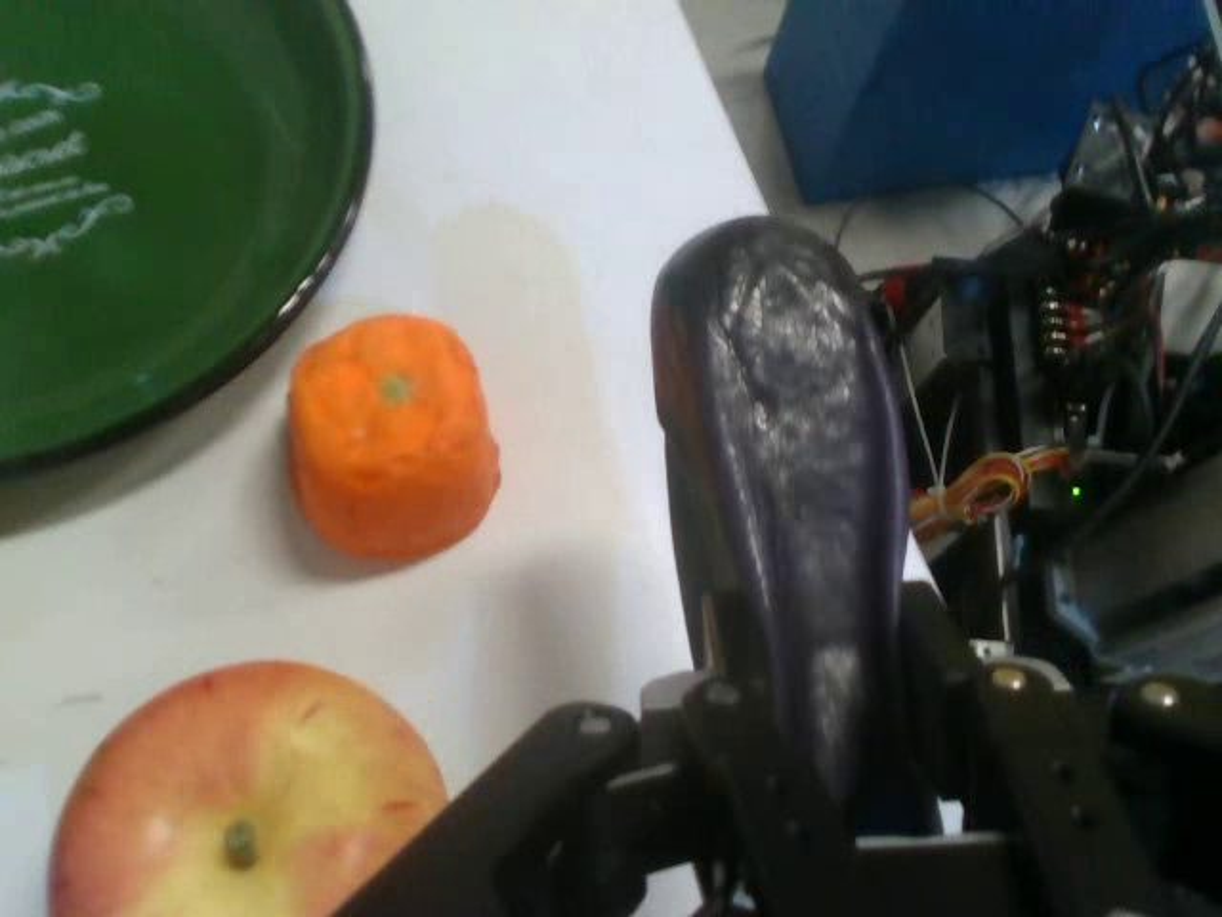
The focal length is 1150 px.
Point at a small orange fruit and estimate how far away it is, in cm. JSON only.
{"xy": [392, 436], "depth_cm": 28.9}
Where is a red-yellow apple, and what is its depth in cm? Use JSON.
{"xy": [245, 791], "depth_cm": 23.3}
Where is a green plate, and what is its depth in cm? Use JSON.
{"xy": [134, 213], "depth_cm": 35.2}
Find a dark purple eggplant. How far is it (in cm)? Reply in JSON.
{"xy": [793, 497], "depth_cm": 17.4}
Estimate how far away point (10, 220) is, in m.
0.35
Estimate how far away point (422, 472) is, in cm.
28.9
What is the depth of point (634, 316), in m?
0.37
